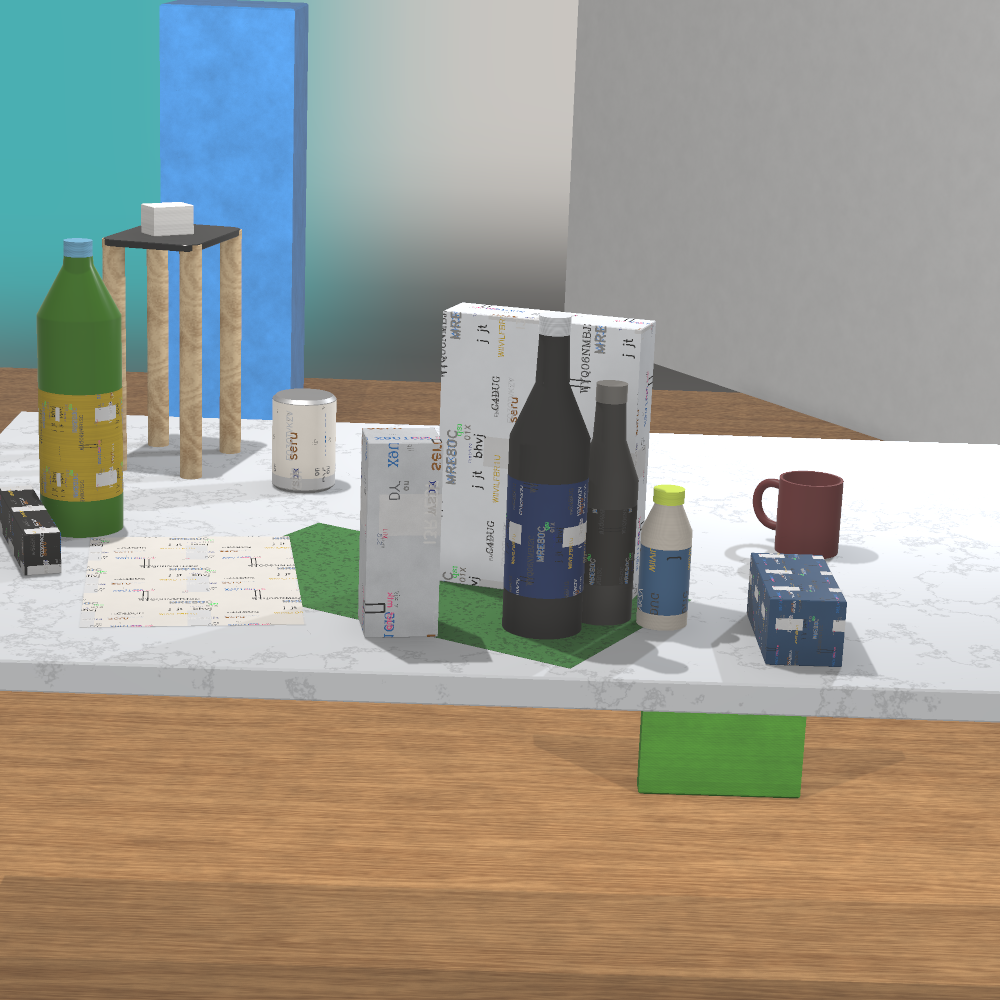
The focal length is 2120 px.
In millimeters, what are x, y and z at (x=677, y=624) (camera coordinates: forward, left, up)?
(2023, -170, -119)

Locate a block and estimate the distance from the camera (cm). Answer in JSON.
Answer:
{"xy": [167, 219], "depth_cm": 248.0}

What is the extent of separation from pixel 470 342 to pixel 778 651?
1.415 ft

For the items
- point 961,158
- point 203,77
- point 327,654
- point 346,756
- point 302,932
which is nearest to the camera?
point 327,654

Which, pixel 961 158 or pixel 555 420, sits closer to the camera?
pixel 555 420

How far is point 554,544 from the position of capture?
1959 mm

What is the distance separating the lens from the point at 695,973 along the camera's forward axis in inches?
115.72

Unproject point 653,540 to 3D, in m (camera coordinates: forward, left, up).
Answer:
(2.002, -0.145, -0.038)

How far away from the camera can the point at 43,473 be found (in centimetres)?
224.8

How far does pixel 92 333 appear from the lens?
2.20m

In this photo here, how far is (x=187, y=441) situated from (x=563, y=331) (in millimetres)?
704

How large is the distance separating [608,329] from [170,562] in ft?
1.70

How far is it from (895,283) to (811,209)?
42.9 centimetres

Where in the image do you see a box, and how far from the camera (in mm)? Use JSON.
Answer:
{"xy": [796, 610], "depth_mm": 1924}

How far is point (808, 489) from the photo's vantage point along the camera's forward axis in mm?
2252

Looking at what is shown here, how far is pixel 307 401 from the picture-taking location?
242.8cm

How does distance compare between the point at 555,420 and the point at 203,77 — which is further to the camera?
the point at 203,77

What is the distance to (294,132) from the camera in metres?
4.30

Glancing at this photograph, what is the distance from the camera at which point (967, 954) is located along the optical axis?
3025mm
